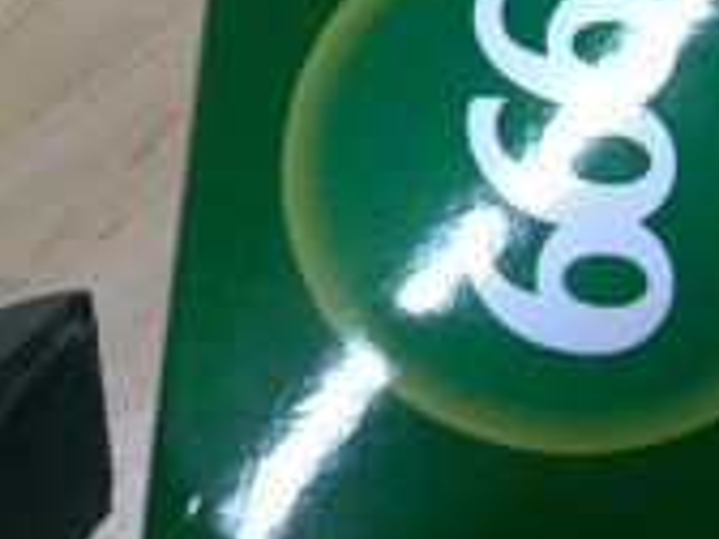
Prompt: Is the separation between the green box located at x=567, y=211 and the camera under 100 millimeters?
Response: Yes

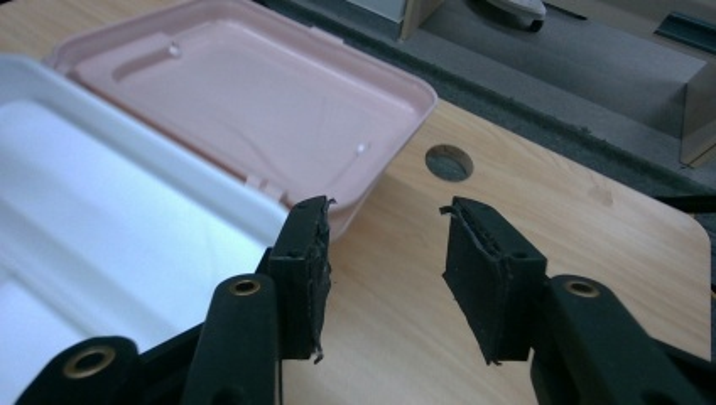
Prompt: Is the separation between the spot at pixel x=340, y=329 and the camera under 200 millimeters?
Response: No

